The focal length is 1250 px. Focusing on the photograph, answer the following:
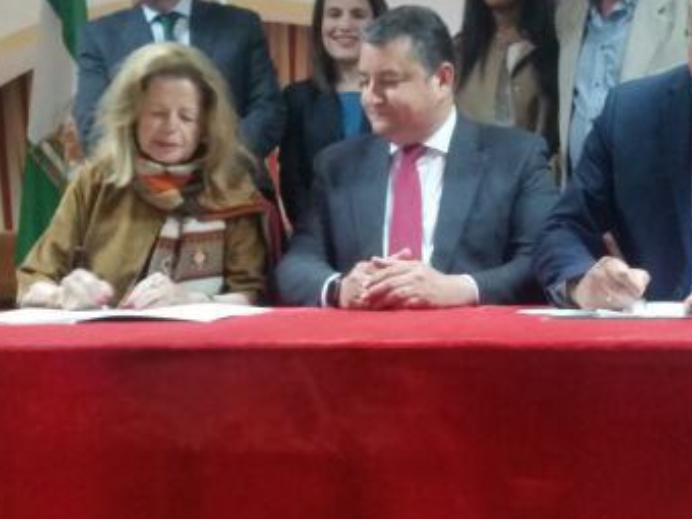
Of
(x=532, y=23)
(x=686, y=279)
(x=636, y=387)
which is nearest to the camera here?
(x=636, y=387)

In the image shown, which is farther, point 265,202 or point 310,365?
point 265,202

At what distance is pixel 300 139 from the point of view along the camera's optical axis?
10.1 ft

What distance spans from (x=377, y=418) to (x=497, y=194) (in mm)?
950

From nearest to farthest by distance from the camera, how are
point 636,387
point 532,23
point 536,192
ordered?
point 636,387
point 536,192
point 532,23

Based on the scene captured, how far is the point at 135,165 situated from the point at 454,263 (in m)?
0.65

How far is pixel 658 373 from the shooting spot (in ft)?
4.40

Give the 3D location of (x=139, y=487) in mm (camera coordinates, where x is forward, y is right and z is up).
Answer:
(1545, -247, -275)

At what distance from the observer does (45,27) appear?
4.57 meters

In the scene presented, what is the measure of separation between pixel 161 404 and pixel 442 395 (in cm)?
34

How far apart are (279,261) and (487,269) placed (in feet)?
1.39

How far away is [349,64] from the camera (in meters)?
3.07

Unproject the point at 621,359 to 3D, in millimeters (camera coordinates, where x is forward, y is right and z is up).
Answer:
(1348, 302, -110)

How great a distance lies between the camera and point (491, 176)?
2333mm

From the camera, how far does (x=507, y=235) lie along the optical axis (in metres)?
2.32

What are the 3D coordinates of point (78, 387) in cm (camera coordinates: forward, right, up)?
(153, -32, -15)

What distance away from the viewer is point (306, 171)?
306cm

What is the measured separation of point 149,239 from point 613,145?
92 centimetres

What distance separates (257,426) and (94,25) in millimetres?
2002

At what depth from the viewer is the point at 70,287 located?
7.47 feet

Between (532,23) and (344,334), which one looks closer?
(344,334)

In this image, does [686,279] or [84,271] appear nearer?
[686,279]

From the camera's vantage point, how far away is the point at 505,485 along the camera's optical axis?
4.67ft
